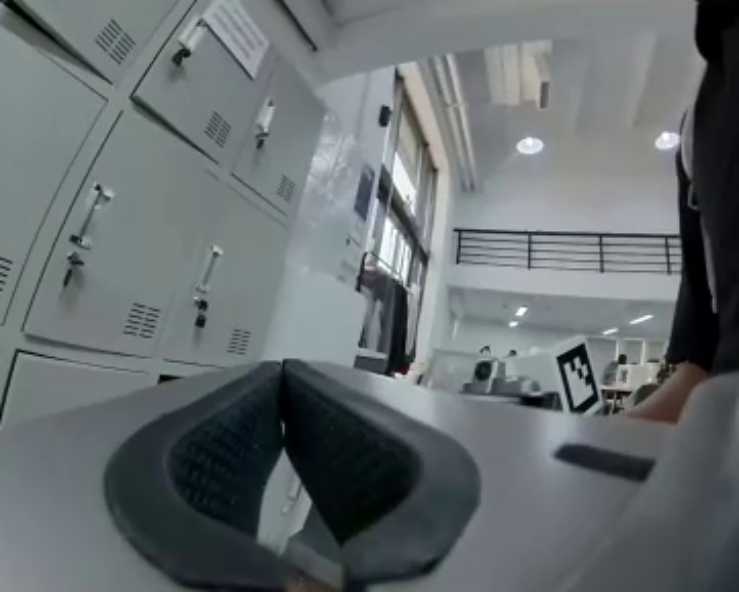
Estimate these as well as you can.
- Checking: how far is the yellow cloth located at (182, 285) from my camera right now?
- not found
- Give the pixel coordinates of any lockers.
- (39, 191)
